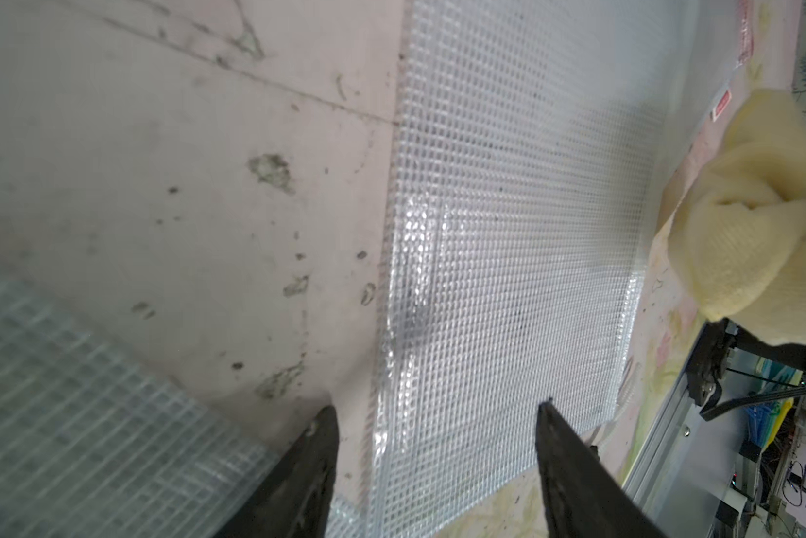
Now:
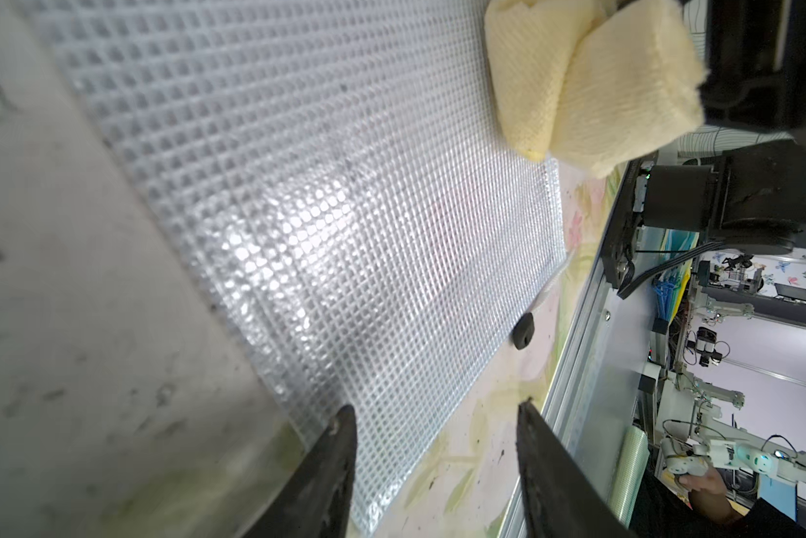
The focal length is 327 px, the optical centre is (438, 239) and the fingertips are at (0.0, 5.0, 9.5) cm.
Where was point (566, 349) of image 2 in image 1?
[641, 456]
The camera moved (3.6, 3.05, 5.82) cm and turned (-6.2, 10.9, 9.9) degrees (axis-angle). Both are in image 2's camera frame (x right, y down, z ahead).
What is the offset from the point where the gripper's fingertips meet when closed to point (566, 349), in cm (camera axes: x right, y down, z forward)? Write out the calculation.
In image 1: (641, 456)
Lens distortion: small, but non-square pixels can throw off triangulation
Estimated depth: about 26.6 cm
Right of the camera: about 10.4 cm
Down from the camera: about 8.4 cm
From the fingertips = (right, down, depth) - fingertips = (10.4, 8.4, 26.6) - (0.0, 5.0, 9.5) = (10.4, 3.4, 17.1) cm
Would closing now pinch that exact spot? no
